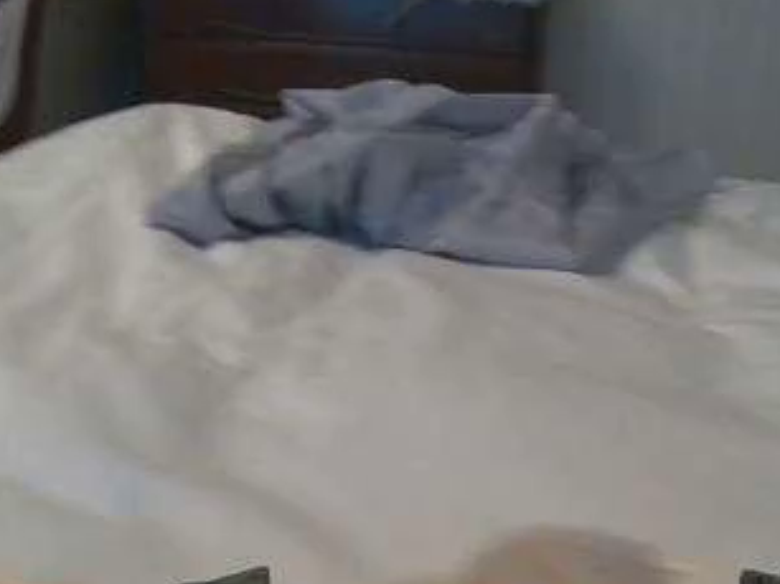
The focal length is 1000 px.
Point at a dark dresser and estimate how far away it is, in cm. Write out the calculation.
Location: (235, 36)
Edge pixels: (144, 30), (540, 51)
Apparent size = √((540 − 144)² + (51 − 30)²) = 397 px
Physical size ≈ 114.2 cm
Depth = focal length × physical size / apparent size = 1000 × 114.2 / 397 = 287.7 cm
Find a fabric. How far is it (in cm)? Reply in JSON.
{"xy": [377, 163], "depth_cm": 85.5}
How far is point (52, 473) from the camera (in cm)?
43.6
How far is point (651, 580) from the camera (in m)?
0.340
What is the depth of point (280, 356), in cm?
59.0
